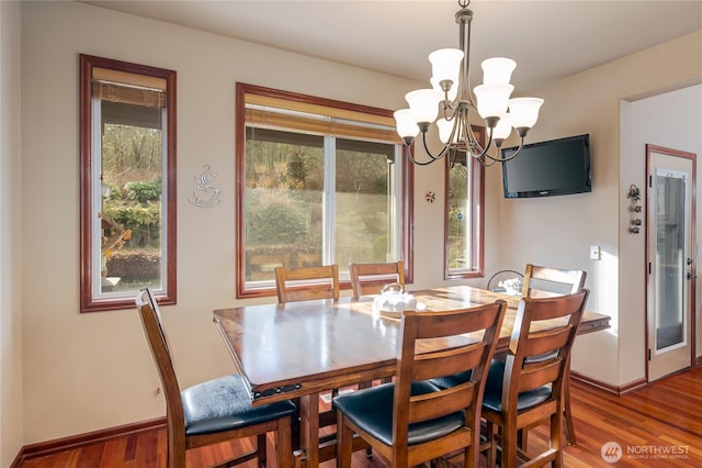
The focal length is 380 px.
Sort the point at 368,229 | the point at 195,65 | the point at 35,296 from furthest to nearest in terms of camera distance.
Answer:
the point at 368,229
the point at 195,65
the point at 35,296

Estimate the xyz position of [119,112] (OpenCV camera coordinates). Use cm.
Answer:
(-150, -78, 246)

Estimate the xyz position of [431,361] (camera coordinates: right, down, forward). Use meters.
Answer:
(0.28, 0.45, 1.35)

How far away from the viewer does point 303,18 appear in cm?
243

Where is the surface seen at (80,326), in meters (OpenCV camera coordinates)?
(-1.64, 0.56, 2.31)

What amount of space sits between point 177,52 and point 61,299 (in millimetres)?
1721

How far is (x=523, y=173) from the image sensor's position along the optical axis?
143 inches

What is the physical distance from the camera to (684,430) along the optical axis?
252 cm

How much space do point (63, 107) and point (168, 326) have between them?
1478 millimetres

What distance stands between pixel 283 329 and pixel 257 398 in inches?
24.2

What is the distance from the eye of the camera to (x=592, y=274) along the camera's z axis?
10.6 ft

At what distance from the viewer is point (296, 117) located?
3018 mm

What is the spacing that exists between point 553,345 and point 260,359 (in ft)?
4.12

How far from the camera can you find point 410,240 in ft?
11.4

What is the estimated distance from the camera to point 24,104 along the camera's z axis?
7.10 ft

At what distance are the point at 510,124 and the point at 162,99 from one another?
7.20 ft

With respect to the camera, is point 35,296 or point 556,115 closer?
point 35,296

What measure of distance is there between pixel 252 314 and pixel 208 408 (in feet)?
1.75

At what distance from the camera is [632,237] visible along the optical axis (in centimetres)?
312

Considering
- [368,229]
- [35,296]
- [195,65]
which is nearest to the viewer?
[35,296]

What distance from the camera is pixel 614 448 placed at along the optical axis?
2314mm

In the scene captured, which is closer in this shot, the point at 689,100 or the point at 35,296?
the point at 35,296
